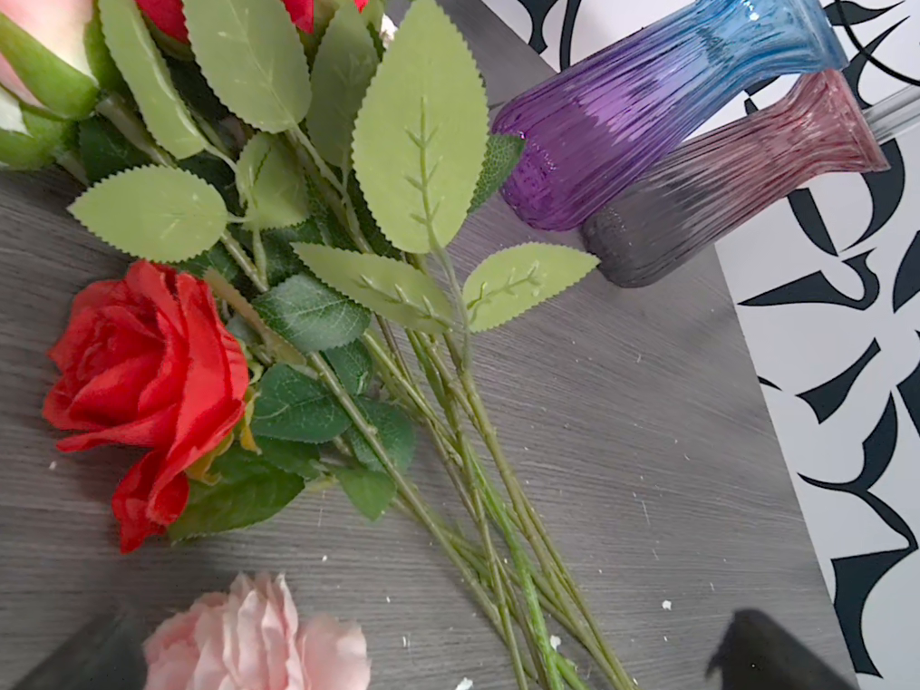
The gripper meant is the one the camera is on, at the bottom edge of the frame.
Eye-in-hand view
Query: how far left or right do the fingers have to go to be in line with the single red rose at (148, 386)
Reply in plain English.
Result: The side offset from the fingertips to the single red rose at (148, 386) works out to 7.6 cm to the left.
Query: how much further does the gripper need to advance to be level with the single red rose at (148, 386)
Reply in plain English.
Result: Along the tool axis, the single red rose at (148, 386) sits beyond the tool tip by 8.4 cm.
